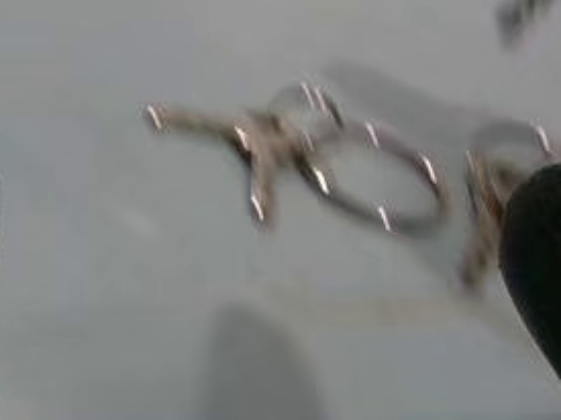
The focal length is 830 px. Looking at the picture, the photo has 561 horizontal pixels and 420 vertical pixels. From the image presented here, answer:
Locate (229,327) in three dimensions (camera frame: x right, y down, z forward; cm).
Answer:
(-1.0, 2.3, 17.0)

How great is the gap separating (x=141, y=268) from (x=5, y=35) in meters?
0.112

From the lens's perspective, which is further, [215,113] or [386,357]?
[215,113]

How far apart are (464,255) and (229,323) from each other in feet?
0.236

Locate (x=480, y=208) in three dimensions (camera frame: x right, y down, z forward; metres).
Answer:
(0.055, -0.001, 0.236)

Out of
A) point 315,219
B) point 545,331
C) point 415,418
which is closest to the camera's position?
point 545,331

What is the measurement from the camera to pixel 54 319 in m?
0.157

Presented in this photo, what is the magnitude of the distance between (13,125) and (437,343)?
0.116 meters

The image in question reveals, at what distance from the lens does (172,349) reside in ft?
0.526

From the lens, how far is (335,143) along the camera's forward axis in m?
0.245

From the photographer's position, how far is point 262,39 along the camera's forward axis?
29.8 centimetres

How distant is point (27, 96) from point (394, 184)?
10.5 centimetres

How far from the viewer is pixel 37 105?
0.716ft

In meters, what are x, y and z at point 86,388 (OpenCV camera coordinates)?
(-0.034, 0.031, 0.147)

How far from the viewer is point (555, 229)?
3.79 inches

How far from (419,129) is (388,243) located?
0.068m

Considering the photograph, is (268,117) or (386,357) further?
(268,117)

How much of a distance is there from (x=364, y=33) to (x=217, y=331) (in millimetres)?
195

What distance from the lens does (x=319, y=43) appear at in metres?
0.308

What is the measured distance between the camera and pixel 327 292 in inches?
7.42

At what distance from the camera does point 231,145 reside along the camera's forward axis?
0.748ft

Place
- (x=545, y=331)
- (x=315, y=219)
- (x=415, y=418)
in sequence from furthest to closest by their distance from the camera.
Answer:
(x=315, y=219) → (x=415, y=418) → (x=545, y=331)
